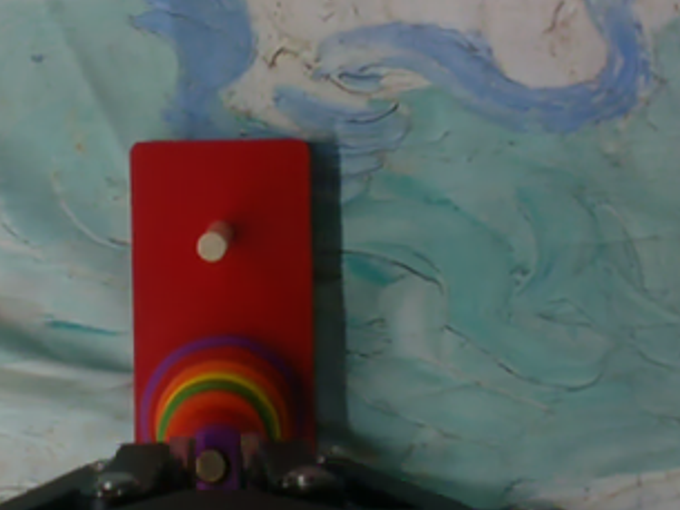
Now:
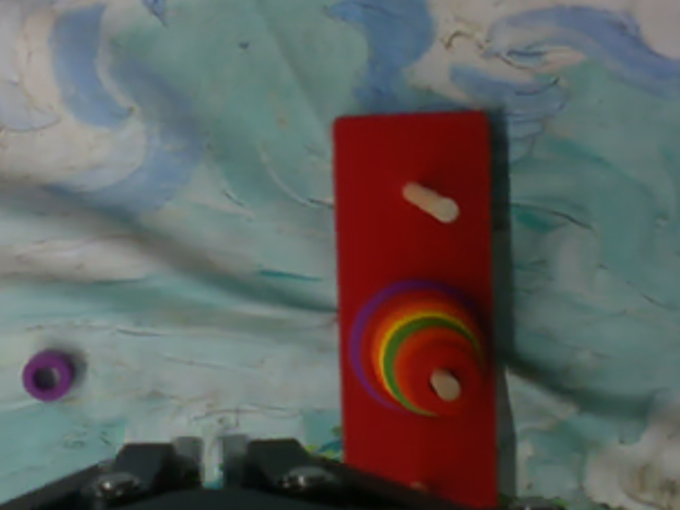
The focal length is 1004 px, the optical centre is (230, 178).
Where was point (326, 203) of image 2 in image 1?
[127, 244]
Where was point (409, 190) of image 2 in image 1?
[211, 229]
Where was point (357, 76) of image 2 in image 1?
[167, 97]
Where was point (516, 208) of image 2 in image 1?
[348, 256]
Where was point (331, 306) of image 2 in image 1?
[128, 365]
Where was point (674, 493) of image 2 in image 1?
out of view
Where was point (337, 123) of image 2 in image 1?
[135, 149]
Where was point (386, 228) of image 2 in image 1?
[190, 274]
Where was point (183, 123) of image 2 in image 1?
out of view
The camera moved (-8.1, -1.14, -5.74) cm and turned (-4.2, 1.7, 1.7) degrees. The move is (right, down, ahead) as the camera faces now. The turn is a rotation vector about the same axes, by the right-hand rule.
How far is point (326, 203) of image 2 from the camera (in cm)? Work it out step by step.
Match in image 1: (127, 244)
Lens distortion: small
Without the rotation = (127, 244) rotated by (4.2, -1.7, -1.7) degrees = (98, 174)
Disparity in x = 98 - 326 = -228 px
Pixels from centre = 98 - 230 = -132 px
Depth = (focal length * move right - pixels from centre * move ahead) / disparity = (1004 * (-8.1) - (-132) * (-5.74)) / (-228) = (-8132.4 - 757.68) / (-228) = -8890.08 / (-228) = 39.0 cm
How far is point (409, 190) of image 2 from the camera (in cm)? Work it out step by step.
Match in image 1: (211, 229)
Lens distortion: small
Without the rotation = (211, 229) rotated by (4.2, -1.7, -1.7) degrees = (182, 156)
Disparity in x = 182 - 409 = -227 px
Pixels from centre = 182 - 230 = -48 px
Depth = (focal length * move right - pixels from centre * move ahead) / disparity = (1004 * (-8.1) - (-48) * (-5.74)) / (-227) = (-8132.4 - 275.52) / (-227) = -8407.92 / (-227) = 37.0 cm
